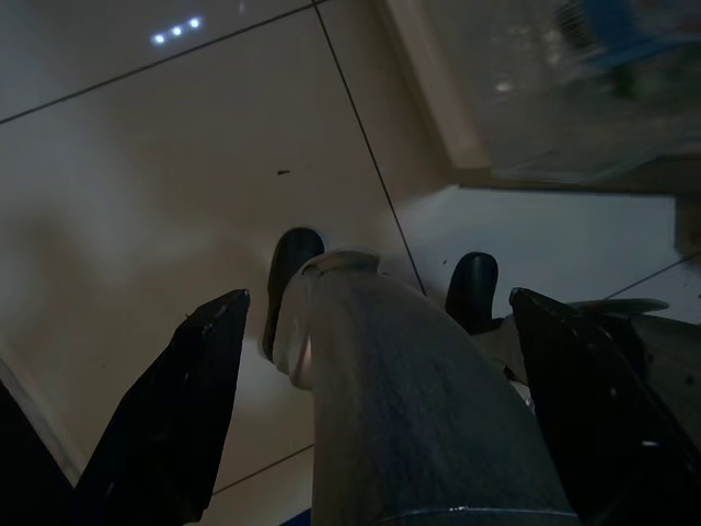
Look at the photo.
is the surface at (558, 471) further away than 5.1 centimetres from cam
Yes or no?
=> Yes
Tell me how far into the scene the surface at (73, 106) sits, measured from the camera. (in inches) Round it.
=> ~22 inches
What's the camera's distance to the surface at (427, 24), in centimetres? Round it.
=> ~54 centimetres
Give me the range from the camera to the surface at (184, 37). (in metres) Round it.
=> ~0.57 metres
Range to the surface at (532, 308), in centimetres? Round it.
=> ~10 centimetres
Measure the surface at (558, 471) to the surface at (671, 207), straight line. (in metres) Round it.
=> ~0.84 metres
